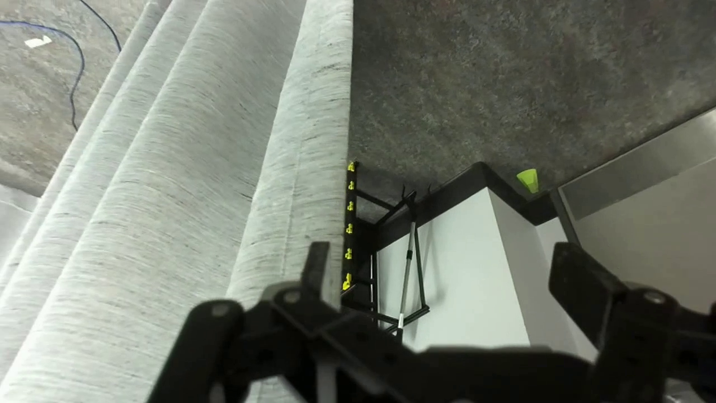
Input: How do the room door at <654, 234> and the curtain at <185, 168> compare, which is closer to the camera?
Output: The curtain sits closer.
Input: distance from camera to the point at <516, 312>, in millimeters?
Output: The depth is 1360 millimeters.
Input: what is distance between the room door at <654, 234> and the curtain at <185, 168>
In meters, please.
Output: 1.806 meters
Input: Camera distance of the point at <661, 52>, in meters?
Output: Around 1.551 meters.
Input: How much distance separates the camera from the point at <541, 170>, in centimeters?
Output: Close to 205.0 centimeters.
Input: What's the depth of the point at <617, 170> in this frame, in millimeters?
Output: Roughly 1898 millimeters.
